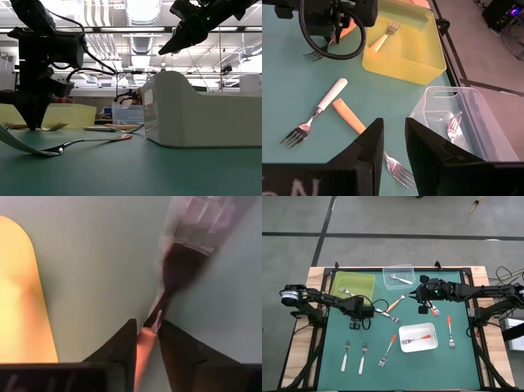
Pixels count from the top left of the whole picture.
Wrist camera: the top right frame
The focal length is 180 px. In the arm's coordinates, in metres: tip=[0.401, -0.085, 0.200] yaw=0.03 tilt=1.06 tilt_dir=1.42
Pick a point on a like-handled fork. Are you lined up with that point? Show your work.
Like-handled fork: pixel (385, 35)
Where the gripper would land, going straight down: (346, 190)
Error right in the image ~ 0.052 m
Error up in the image ~ 0.372 m
Image right, in the arm's axes = (cos(yaw), sin(yaw)) = (cos(0.03), sin(0.03)) = (1.000, 0.030)
Image up, in the arm's axes = (-sin(yaw), cos(yaw)) = (-0.030, 1.000)
Move = error right * image right + error up * image up = 0.052 * (1.000, 0.030) + 0.372 * (-0.030, 1.000) = (0.041, 0.374) m
New position = tip + move = (0.401, -0.085) + (0.041, 0.374) = (0.442, 0.289) m
Distance to move = sqrt(0.041**2 + 0.374**2) = 0.376 m
Lined up (within 0.02 m)? 0.376 >= 0.02, so no
